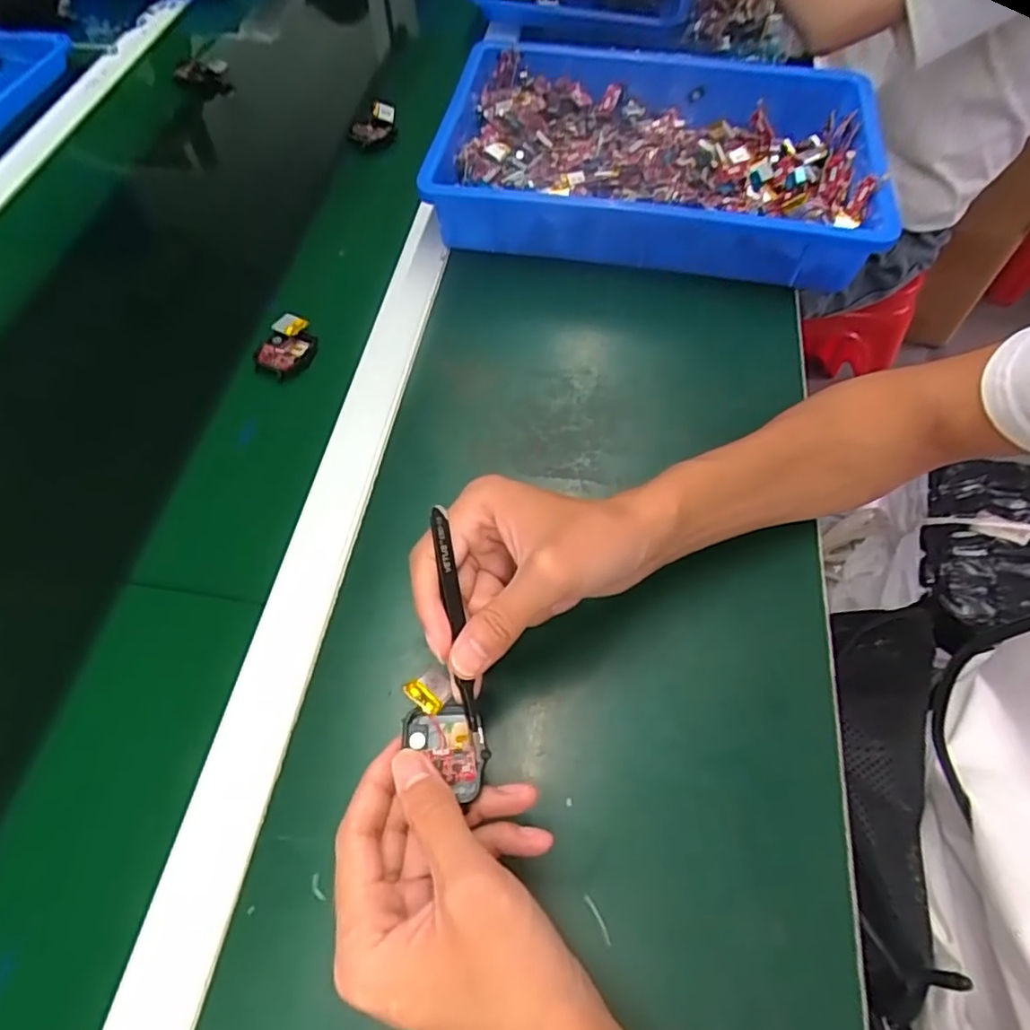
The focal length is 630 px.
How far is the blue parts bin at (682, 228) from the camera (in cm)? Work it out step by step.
Edges: (423, 160), (898, 207)
Actual size ≈ 43.4 cm
Size in the image = √((898 − 423)² + (207 − 160)²) = 477 px
Depth = focal length × actual size ÷ size in the image = 630 × 43.4 ÷ 477 = 57.3 cm
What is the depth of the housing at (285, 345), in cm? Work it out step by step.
Edges: (305, 318), (272, 374)
Actual size ≈ 5.1 cm
Size in the image = √((305 − 272)² + (374 − 318)²) = 65 px
Depth = focal length × actual size ÷ size in the image = 630 × 5.1 ÷ 65 = 49.4 cm
